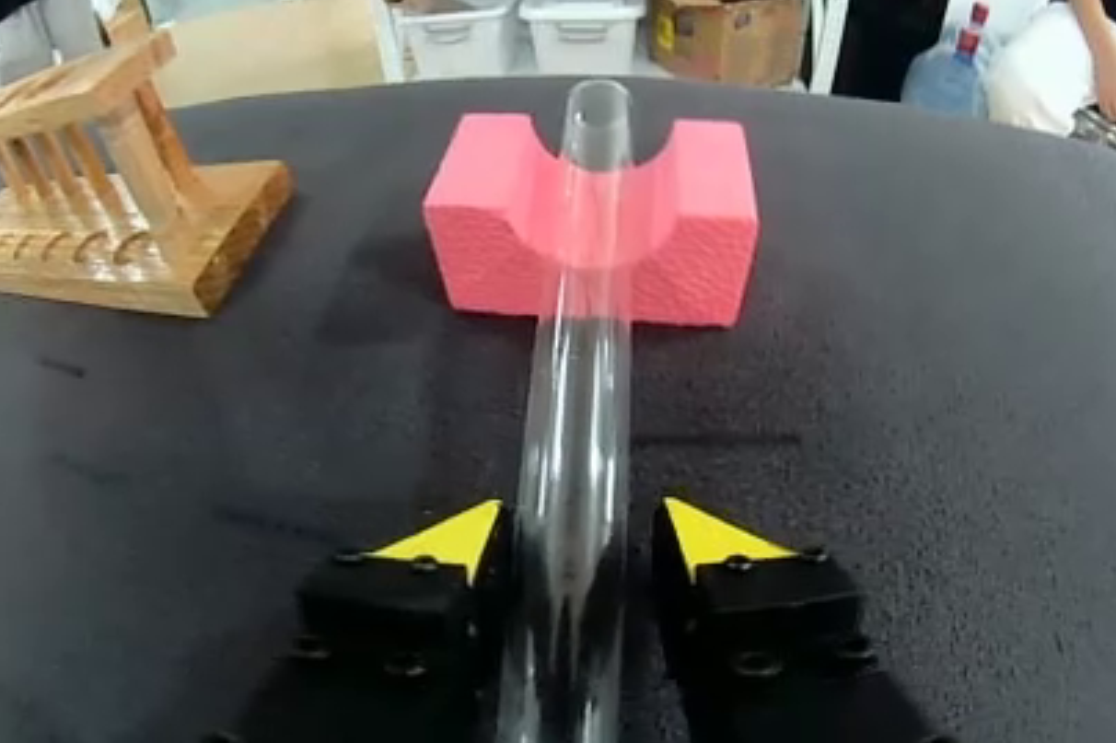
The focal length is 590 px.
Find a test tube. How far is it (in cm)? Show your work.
Location: (573, 484)
Edges: (516, 497), (627, 505)
Apparent span = sqrt((627 - 516)**2 + (505 - 497)**2) = 111 px
Physical span ~ 2.1 cm
Distance from the camera = focal length * physical span / apparent span = 590 * 2.1 / 111 = 11.2 cm
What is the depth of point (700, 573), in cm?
7.7
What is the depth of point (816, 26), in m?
1.36
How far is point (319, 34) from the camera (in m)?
2.32
